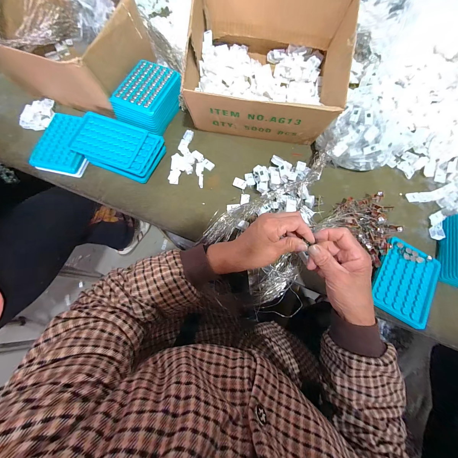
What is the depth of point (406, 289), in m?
0.379
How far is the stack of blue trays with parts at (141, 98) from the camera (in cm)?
46.6
